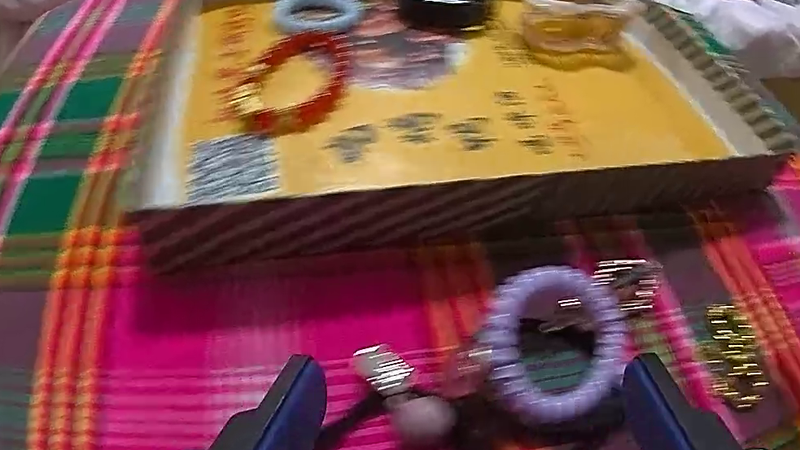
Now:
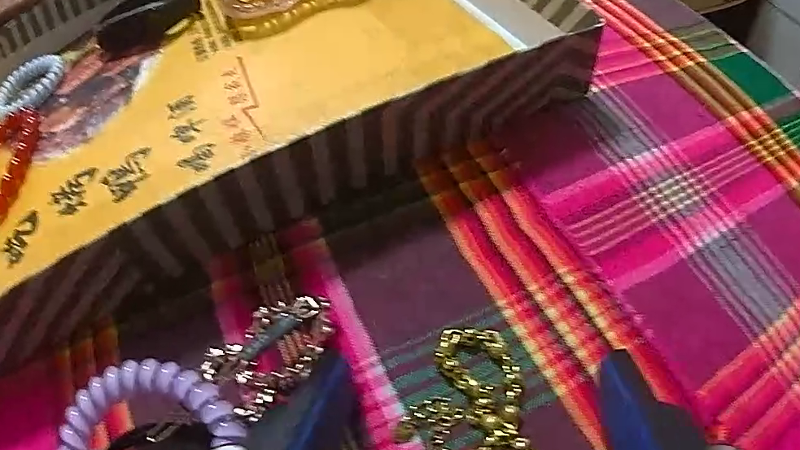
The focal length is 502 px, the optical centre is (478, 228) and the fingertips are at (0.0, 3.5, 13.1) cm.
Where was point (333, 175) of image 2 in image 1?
[640, 193]
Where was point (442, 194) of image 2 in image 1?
[698, 226]
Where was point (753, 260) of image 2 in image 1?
out of view
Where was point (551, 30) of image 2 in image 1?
[759, 142]
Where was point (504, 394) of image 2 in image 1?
[745, 345]
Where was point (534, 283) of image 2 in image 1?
[751, 292]
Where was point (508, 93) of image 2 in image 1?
[743, 177]
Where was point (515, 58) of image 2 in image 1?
[746, 158]
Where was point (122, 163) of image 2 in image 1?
[464, 122]
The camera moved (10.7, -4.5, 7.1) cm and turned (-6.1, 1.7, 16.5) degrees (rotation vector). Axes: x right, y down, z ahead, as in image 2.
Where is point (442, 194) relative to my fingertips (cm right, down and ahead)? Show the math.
Same point in image 1: (698, 226)
Lens distortion: too large to triangulate
Depth ≈ 16.0 cm
Right of the camera = (x - centre x) · depth / focal length = (442 - 478) · 16.0 / 502 = -1.1 cm
Down from the camera = (y - centre y) · depth / focal length = (194 - 228) · 16.0 / 502 = -1.1 cm
Offset = (right, down, depth) - fingertips = (-1.1, -1.1, 16.0) - (0.0, 3.5, 13.1) = (-1.1, -4.6, 2.9) cm
Between the fingers? no
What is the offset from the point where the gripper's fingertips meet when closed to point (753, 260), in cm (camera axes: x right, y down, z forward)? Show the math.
Same point in image 1: out of view, so can't triangulate
Depth ≈ 15.1 cm
Right of the camera ≈ 9.3 cm
Down from the camera ≈ 1.1 cm
Offset = (right, down, depth) - fingertips = (9.3, 1.1, 15.1) - (0.0, 3.5, 13.1) = (9.3, -2.4, 2.0) cm
Between the fingers? no
